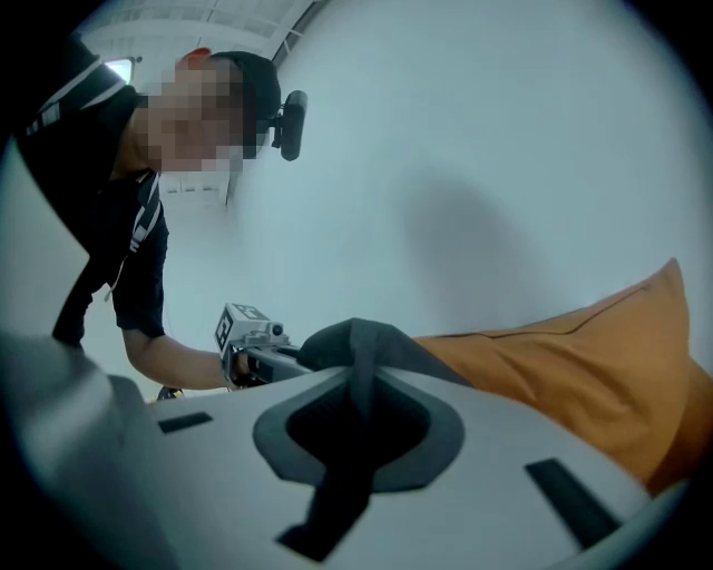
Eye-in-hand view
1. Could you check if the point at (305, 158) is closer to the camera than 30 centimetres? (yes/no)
No.
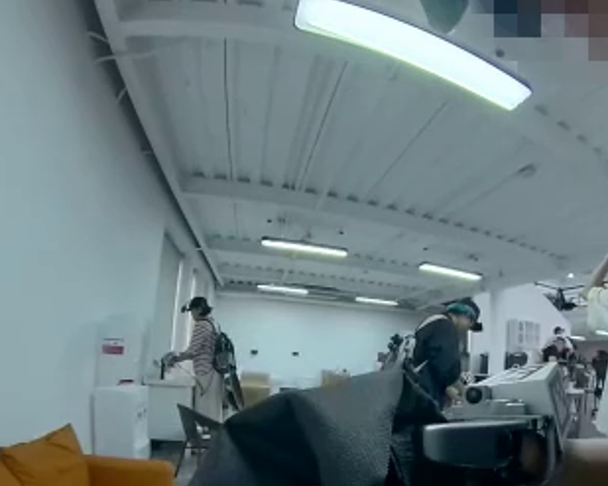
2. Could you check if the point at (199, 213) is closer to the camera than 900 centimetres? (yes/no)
Yes.
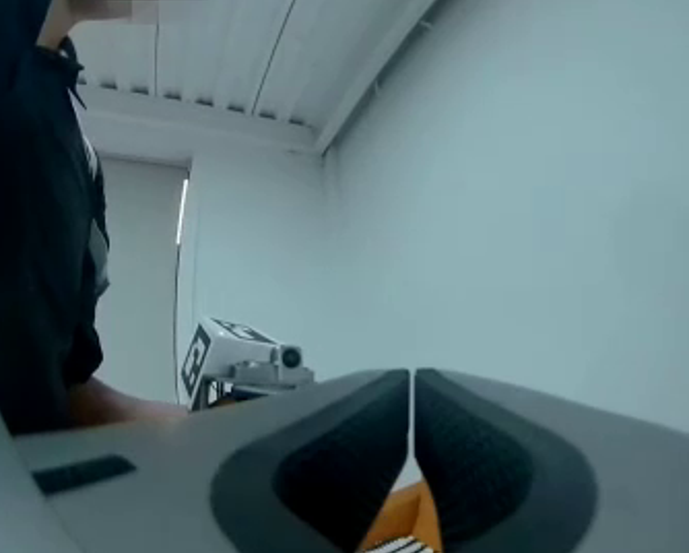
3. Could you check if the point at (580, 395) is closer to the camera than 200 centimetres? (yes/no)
Yes.
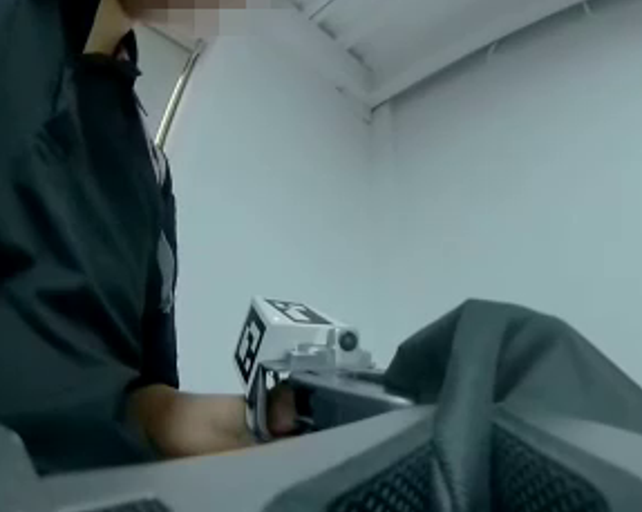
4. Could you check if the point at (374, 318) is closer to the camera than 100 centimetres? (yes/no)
No.
